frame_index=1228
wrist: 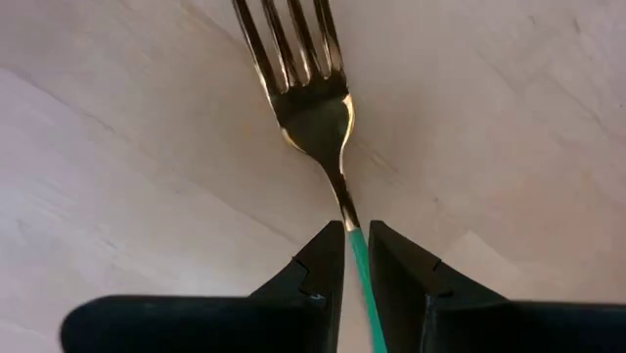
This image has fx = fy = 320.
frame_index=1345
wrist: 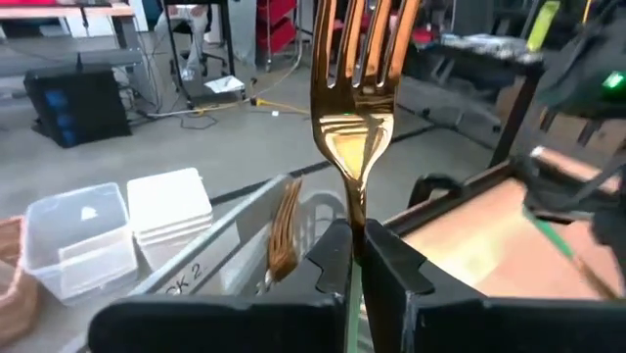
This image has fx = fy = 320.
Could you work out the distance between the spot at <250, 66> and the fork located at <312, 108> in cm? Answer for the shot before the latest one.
around 2.2 cm
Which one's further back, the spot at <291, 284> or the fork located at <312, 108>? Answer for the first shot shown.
the fork located at <312, 108>
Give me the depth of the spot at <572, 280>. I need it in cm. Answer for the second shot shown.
around 38.0 cm
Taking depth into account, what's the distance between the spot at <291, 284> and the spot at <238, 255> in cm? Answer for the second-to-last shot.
around 6.6 cm
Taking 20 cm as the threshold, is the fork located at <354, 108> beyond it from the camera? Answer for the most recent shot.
nope
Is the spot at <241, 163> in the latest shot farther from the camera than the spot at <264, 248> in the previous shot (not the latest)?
yep
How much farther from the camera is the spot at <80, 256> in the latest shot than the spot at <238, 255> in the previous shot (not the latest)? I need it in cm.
111.9 cm
